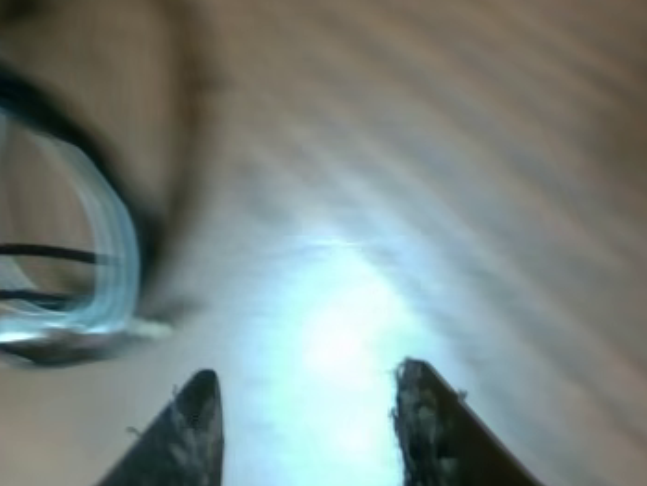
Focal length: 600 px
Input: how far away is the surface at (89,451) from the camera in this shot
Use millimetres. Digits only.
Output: 265
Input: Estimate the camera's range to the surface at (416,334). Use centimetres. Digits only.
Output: 18.0
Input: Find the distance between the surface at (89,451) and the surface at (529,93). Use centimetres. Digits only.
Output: 23.2
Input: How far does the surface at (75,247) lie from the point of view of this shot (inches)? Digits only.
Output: 9.4
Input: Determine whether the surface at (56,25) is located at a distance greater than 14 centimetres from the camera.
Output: yes
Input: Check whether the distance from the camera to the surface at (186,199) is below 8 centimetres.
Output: no
